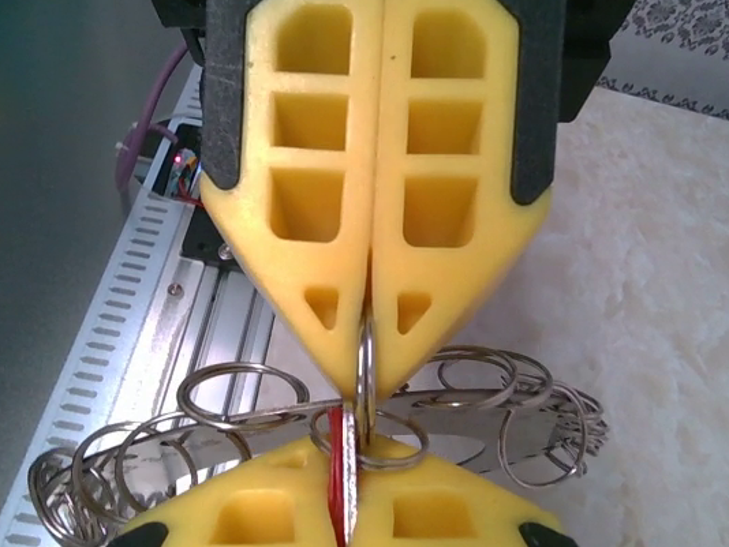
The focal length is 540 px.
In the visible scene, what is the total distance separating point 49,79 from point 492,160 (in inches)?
20.16

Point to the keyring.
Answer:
(367, 356)

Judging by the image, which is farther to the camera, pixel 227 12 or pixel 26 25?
pixel 26 25

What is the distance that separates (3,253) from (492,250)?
0.409 metres

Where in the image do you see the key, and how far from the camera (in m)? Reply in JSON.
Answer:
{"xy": [346, 499], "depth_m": 0.069}

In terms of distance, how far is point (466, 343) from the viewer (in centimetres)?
42.7

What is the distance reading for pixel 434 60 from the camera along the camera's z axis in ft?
0.272

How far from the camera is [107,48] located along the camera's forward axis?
0.494 metres

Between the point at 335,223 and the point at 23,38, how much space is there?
1.778ft

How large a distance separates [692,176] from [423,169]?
635 mm

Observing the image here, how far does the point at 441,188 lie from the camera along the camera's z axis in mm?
78

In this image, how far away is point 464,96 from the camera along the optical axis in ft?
0.248

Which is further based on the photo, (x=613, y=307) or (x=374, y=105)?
(x=613, y=307)

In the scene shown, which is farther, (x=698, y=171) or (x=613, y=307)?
(x=698, y=171)

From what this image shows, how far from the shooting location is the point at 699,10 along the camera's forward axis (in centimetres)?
62.2

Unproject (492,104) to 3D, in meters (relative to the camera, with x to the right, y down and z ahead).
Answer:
(0.018, -0.024, 0.076)

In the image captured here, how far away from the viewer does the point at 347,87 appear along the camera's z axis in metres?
0.076

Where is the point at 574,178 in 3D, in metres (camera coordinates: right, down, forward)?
(0.213, -0.098, 0.551)

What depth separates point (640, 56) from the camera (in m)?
0.678
